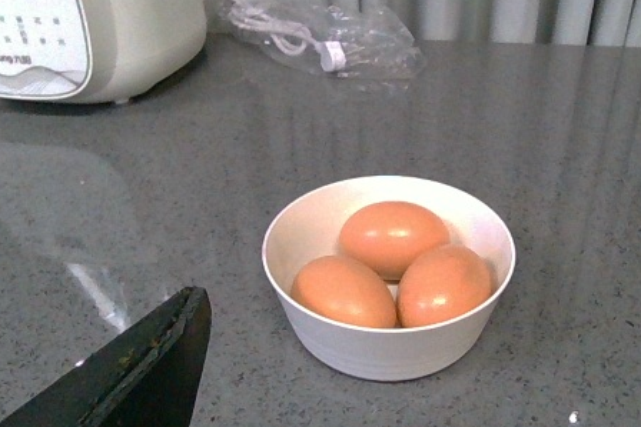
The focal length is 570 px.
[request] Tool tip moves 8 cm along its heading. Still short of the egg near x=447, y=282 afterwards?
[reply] Yes.
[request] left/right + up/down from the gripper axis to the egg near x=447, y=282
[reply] Move the gripper 1.9 cm right and 9.5 cm down.
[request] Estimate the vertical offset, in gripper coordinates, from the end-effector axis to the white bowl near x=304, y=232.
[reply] Move the gripper 10.2 cm down.
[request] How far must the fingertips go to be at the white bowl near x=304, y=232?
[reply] Around 20.3 cm to the white bowl.
